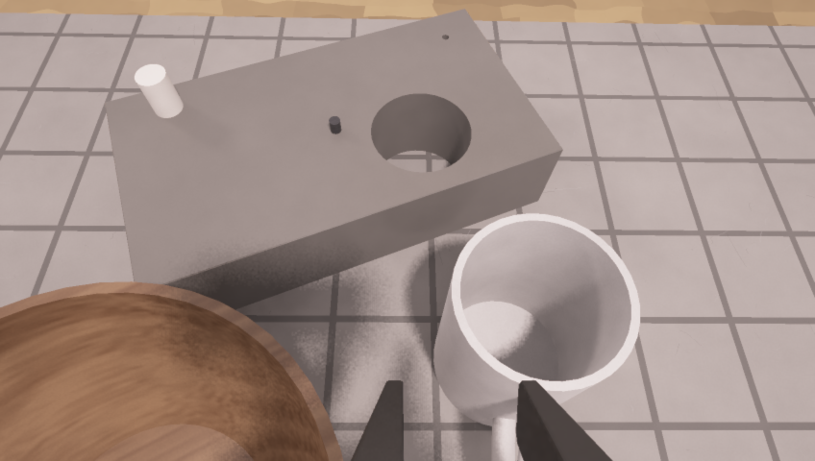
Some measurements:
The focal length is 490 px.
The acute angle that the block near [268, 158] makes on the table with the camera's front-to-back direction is 65°.
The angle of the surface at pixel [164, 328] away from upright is 20°.
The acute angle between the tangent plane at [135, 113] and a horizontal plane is 0°.
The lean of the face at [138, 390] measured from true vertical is 33°.
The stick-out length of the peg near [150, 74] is 0.02 metres.
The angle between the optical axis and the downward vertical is 29°.
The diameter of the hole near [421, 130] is 0.05 metres.
